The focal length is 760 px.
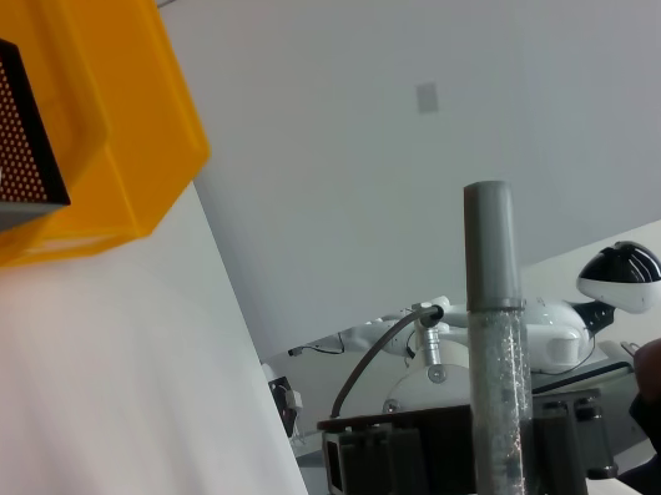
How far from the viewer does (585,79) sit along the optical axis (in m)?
0.77

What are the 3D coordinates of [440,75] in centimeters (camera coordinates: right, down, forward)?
(11.4, -17.8, 78.3)

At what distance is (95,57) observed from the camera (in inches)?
18.88

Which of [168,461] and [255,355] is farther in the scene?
[255,355]

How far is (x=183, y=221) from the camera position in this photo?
0.74m

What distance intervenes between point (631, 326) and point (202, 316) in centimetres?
187.7

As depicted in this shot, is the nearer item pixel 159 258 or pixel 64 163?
pixel 64 163

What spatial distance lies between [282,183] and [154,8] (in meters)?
0.36

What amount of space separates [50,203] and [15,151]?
33mm

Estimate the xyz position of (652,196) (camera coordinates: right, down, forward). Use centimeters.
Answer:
(32.5, -5.2, 77.5)

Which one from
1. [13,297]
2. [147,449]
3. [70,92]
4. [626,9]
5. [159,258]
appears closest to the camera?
[70,92]

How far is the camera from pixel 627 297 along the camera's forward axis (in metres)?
1.91

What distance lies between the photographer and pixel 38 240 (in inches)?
14.01

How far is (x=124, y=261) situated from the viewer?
1.933 ft

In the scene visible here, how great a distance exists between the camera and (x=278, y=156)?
81.6cm

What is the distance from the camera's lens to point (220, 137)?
2.695ft

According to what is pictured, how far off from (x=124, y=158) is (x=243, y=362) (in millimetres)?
325

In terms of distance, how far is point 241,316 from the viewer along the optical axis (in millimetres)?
796

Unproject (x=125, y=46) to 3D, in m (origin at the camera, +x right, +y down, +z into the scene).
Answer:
(-0.129, -0.126, 0.476)

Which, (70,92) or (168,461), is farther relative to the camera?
(168,461)

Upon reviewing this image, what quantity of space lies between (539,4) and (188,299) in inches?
17.76

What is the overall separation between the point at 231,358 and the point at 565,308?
4.591ft

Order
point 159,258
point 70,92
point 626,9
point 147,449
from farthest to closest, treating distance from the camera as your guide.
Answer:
point 626,9
point 159,258
point 147,449
point 70,92
